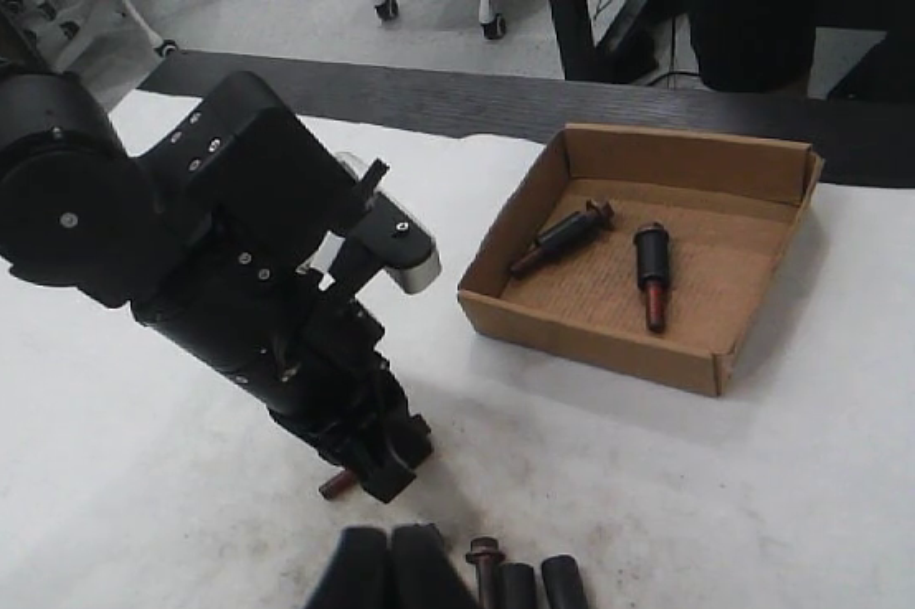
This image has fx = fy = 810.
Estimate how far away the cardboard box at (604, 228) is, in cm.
47.1
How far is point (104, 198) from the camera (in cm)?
29.3
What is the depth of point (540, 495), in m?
0.430
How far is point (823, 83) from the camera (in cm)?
145.6
